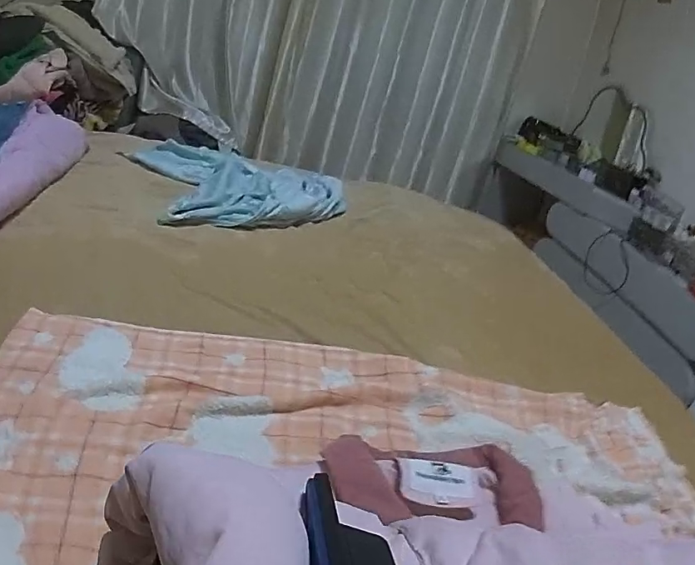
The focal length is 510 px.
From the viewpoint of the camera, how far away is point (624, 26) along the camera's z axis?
8.113 feet

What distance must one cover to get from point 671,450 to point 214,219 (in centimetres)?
95.8

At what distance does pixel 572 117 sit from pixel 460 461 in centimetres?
298.6

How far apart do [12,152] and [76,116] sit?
35.34 inches

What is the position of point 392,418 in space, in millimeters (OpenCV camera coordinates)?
(55, 159, 592)

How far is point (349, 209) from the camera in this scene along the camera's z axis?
1.366 metres

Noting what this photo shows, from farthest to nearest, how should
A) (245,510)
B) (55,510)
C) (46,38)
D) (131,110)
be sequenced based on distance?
(131,110) > (46,38) > (55,510) > (245,510)

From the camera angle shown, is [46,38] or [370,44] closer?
[46,38]

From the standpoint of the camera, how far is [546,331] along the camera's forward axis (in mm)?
1016

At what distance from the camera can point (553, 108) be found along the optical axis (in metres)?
2.903

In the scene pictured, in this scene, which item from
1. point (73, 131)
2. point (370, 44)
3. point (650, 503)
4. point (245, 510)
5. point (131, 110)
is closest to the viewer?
point (245, 510)

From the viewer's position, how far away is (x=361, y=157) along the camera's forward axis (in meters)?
2.777

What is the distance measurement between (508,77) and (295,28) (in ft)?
3.965

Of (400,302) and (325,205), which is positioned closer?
(400,302)

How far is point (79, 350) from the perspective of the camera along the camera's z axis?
20.67 inches

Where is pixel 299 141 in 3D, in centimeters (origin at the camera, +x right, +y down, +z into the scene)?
(-23.7, -75.7, 266.3)

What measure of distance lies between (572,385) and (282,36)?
2.202 metres

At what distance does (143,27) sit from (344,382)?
2.310 m

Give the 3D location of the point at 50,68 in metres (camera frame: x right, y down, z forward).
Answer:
(-1.012, -0.822, 1.512)

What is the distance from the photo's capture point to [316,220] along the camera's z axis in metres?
1.174

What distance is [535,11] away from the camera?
8.316ft

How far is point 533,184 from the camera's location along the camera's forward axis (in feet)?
8.594
